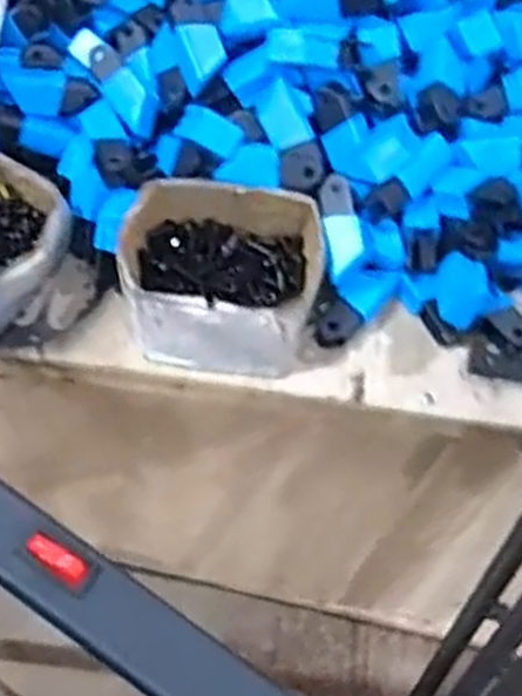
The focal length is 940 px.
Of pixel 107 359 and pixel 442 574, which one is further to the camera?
pixel 442 574

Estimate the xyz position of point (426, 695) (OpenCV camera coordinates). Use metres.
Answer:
(0.202, 0.429, 1.166)

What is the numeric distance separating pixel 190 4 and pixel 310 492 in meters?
0.51

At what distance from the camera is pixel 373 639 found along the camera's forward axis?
1.41 metres

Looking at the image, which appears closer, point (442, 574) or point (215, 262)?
point (215, 262)

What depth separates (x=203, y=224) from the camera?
825 mm

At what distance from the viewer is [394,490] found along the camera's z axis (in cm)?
99.8

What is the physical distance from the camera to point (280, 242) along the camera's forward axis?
0.83m

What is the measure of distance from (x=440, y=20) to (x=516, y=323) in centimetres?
27.7

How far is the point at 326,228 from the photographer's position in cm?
76.4

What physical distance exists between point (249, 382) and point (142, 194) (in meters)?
0.18

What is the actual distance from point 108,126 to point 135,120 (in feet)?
0.08

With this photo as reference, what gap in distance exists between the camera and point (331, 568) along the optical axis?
1207 millimetres

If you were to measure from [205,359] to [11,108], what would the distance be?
0.28m

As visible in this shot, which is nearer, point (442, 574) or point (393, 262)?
point (393, 262)

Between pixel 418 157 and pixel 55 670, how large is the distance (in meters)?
0.91

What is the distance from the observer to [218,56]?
0.80 m

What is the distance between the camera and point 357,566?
1.20m

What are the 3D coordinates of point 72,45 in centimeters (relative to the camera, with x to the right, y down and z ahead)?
(-16.7, -26.5, 83.0)

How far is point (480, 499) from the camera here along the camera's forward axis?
1.00 metres

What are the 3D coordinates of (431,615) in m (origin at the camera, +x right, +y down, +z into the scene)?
(0.232, 0.369, 1.308)
